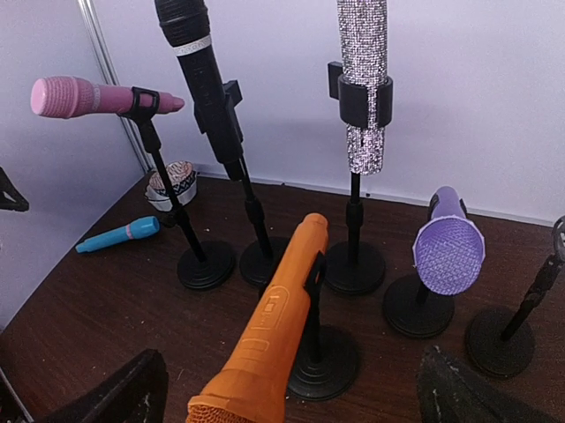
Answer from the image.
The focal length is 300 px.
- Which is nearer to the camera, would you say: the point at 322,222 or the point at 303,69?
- The point at 322,222
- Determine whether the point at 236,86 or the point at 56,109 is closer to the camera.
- The point at 56,109
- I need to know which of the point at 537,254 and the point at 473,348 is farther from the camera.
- The point at 537,254
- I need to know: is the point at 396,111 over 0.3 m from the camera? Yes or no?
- Yes
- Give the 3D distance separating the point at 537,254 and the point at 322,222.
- 0.471 m
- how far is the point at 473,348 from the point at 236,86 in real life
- 0.458 m
